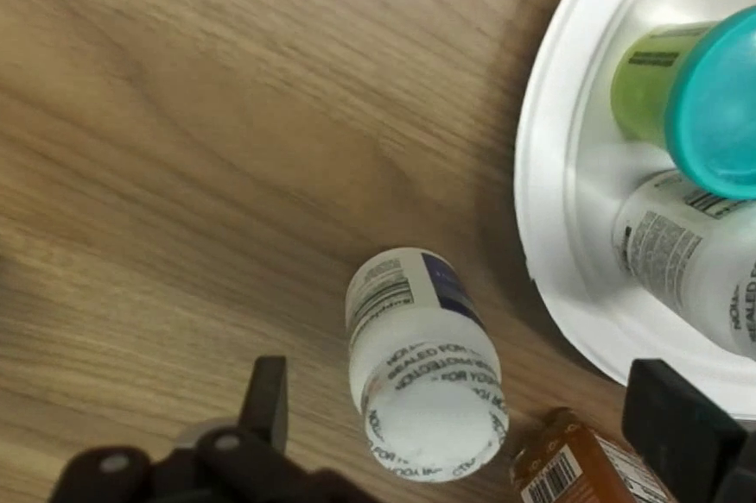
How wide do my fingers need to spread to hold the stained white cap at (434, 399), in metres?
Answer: approx. 0.038 m
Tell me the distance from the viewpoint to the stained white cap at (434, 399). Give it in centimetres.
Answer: approx. 16.8 cm
